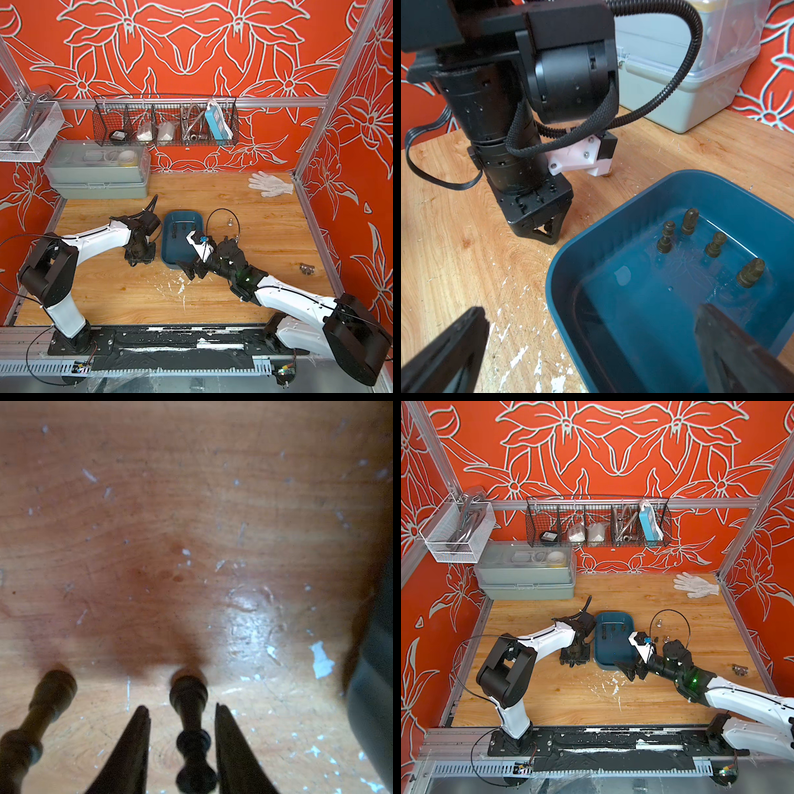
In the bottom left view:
farther from viewpoint the spot at (x=273, y=768) vs the spot at (x=309, y=615): the spot at (x=273, y=768)
estimated 3D distance, the spot at (x=111, y=508) to the spot at (x=273, y=768): 6 inches
the spot at (x=272, y=429) / the spot at (x=309, y=615) distance: 3 inches
the worktop at (x=64, y=502) observed depth: 3 inches
measured depth of the spot at (x=317, y=441): 3 inches
the spot at (x=272, y=429) observed depth: 3 inches
